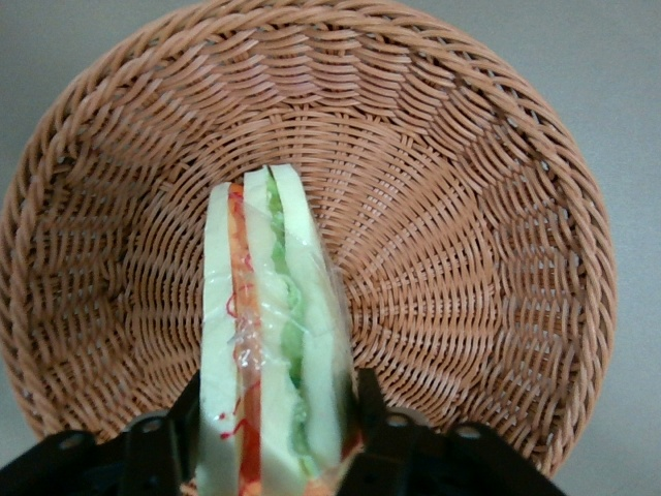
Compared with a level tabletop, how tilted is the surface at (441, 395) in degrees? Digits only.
9
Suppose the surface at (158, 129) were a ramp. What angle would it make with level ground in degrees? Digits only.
62
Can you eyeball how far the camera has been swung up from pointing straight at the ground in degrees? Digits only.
10
